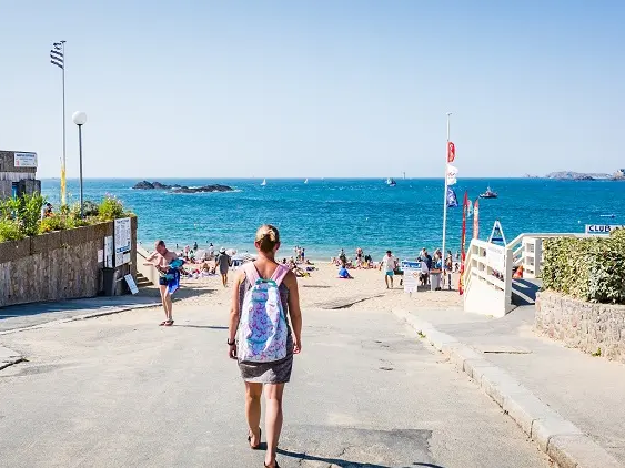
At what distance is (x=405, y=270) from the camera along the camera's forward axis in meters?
26.0

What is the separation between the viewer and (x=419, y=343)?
12.1 m

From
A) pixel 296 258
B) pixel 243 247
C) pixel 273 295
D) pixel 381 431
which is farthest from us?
pixel 243 247

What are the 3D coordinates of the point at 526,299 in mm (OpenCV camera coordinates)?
(4458, 1375, 15485)

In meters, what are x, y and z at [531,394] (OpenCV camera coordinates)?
(2.20, 1.61, 7.47)

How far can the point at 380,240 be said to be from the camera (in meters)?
70.7

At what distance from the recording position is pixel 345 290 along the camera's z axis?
2936cm

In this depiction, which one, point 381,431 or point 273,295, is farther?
point 381,431

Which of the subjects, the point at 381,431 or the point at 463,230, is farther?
the point at 463,230

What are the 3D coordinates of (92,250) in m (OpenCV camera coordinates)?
(-6.11, 0.45, 21.19)

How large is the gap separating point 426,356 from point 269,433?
5.77m

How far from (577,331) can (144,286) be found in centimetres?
1760

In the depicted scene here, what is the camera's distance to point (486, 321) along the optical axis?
46.5 ft

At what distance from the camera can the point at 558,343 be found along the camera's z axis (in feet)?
37.8

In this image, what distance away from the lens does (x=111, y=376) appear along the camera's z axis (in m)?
8.41

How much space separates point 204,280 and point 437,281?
11.1 meters

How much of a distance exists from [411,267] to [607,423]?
19749mm

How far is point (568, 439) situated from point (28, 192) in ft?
69.9

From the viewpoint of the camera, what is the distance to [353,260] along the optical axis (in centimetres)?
4946

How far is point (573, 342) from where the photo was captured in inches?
441

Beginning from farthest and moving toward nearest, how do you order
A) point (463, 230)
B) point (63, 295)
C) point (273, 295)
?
point (463, 230) > point (63, 295) > point (273, 295)

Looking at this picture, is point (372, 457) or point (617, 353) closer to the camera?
point (372, 457)

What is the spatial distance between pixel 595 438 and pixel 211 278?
28.7 metres
